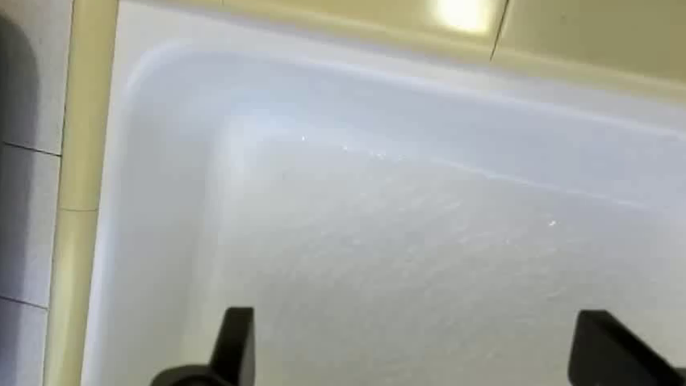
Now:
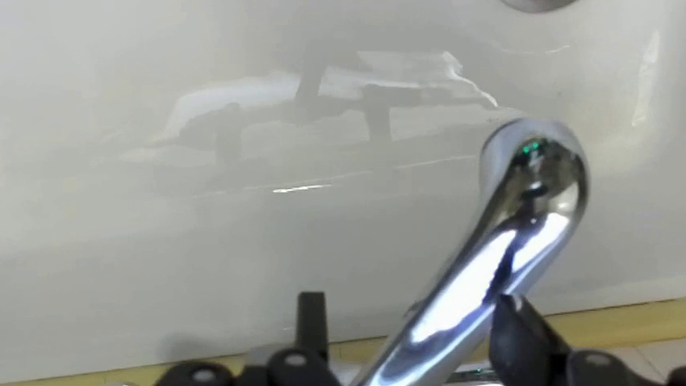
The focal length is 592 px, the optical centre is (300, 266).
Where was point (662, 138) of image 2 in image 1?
out of view
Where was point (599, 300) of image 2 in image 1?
out of view
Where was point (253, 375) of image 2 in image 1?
on the gripper
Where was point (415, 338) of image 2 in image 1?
out of view
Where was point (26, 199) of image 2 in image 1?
out of view
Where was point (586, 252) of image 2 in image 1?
out of view
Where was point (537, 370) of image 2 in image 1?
on the gripper
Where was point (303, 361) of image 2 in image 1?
on the gripper
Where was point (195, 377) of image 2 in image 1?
on the gripper
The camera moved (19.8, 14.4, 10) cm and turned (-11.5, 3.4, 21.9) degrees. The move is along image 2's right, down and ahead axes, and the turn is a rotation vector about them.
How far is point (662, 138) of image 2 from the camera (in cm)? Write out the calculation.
In image 1: out of view, so can't triangulate
Depth ≈ 52.6 cm
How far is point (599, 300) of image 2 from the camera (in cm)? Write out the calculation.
In image 1: out of view, so can't triangulate
Depth ≈ 44.4 cm
